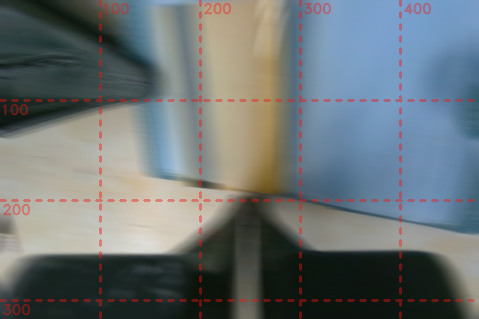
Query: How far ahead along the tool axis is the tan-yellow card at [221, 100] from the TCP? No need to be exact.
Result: 2cm.
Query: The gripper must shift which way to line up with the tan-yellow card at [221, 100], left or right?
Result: Confirmed: left.
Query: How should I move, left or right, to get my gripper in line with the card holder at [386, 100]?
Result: My answer: right.
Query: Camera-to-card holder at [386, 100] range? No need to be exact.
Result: The camera is 11cm from the card holder at [386, 100].
